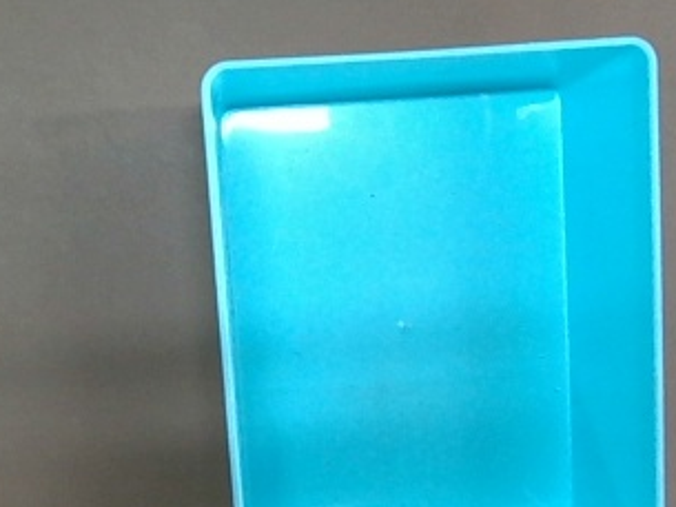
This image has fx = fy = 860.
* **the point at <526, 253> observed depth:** 57 cm
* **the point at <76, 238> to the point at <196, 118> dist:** 11 cm
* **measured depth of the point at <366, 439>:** 56 cm
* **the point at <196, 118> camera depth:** 54 cm
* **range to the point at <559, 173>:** 57 cm
